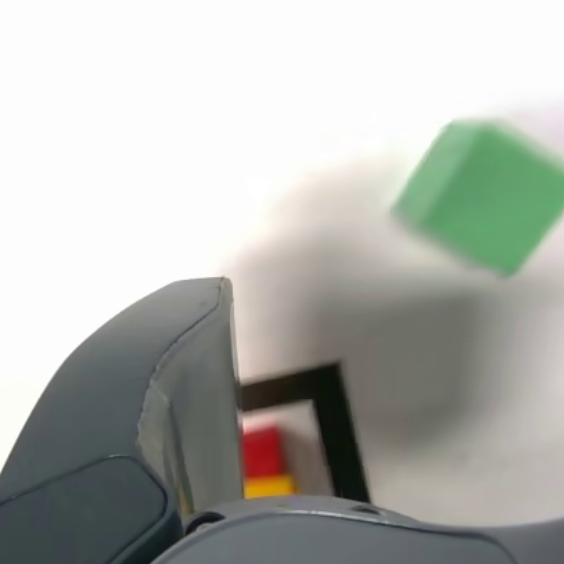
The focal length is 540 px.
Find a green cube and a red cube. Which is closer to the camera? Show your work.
Green cube: pixel (489, 196), depth ≈ 18.0 cm
Red cube: pixel (262, 452), depth ≈ 24.4 cm
Depths: 18.0 < 24.4
Answer: green cube
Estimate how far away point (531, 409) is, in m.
0.25
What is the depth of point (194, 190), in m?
0.22
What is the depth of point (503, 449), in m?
0.26
